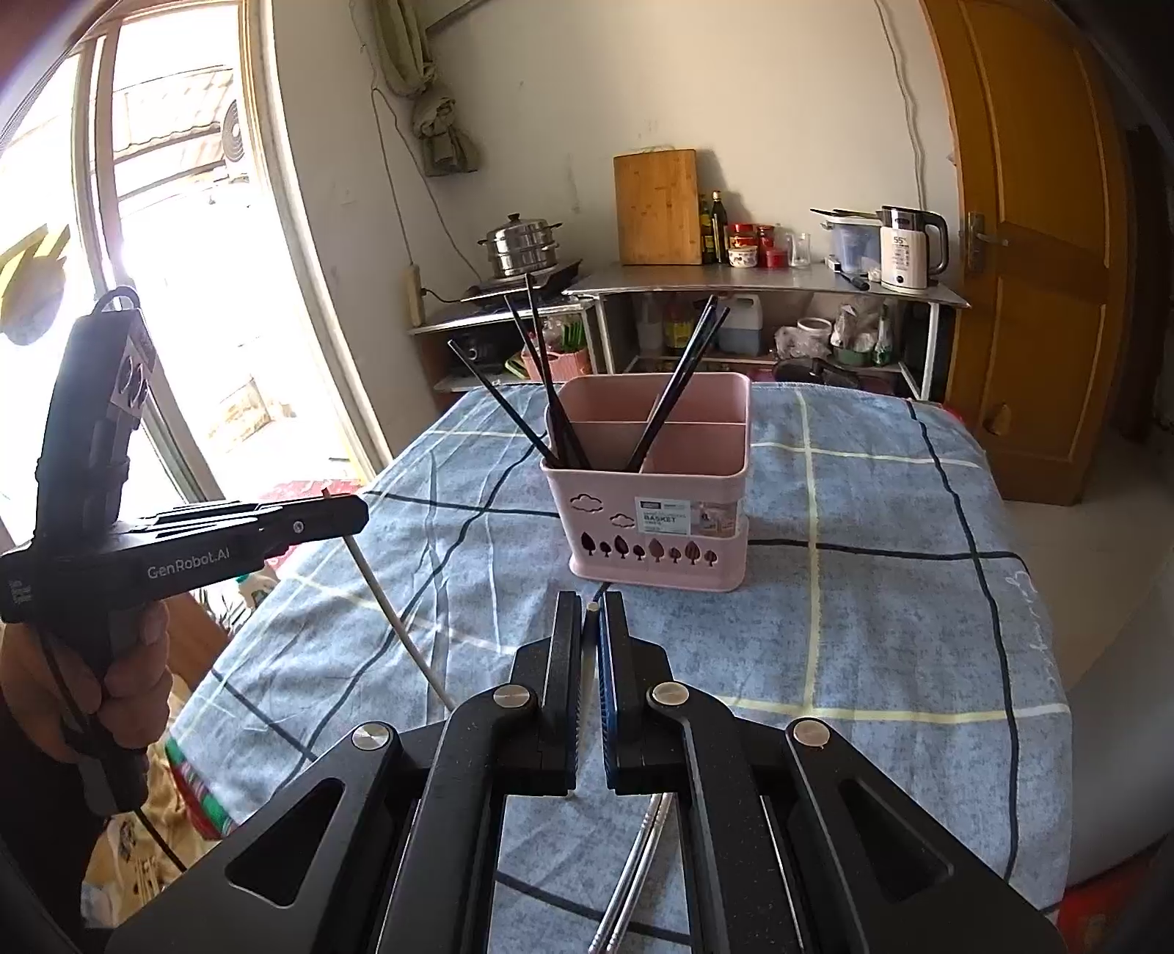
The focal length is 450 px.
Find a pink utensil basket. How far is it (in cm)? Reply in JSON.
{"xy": [666, 525], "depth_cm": 32.0}
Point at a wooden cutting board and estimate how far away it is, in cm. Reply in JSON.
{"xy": [658, 216], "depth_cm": 137.6}
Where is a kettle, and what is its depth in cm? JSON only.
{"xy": [907, 266], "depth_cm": 84.5}
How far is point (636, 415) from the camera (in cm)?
37.1
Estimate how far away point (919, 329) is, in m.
1.134
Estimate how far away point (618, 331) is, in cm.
142.9
